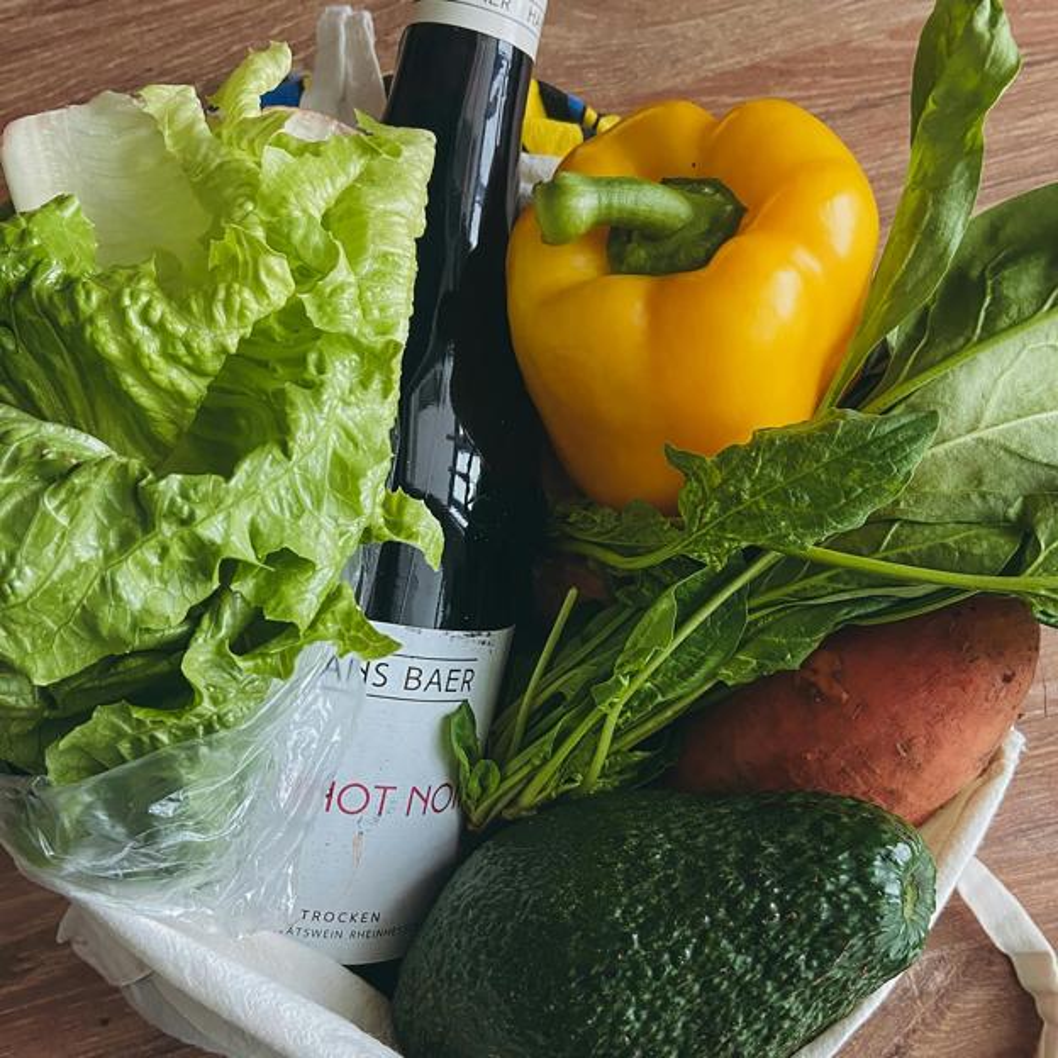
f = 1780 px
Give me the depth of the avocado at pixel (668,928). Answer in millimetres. ~412 millimetres.
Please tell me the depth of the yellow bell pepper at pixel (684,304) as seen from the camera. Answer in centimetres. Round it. ~43 centimetres.
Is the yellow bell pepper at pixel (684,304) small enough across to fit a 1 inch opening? No.
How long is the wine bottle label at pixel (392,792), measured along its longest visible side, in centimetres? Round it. ~9 centimetres.
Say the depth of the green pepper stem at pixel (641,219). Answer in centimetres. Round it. ~43 centimetres.
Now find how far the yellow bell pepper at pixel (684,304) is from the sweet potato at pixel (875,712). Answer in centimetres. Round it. ~11 centimetres.
